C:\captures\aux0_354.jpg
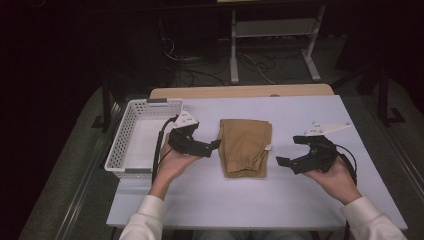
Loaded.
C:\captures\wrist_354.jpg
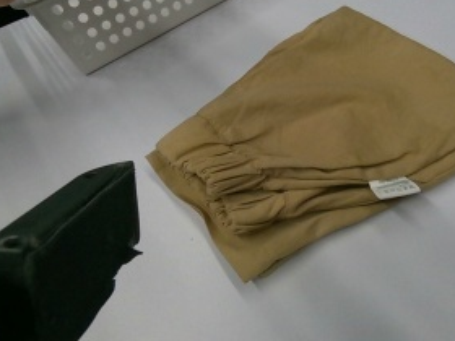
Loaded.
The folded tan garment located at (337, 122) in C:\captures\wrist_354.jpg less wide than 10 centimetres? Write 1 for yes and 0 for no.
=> 0
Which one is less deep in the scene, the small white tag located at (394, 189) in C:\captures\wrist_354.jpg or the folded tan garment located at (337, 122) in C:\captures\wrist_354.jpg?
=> The small white tag
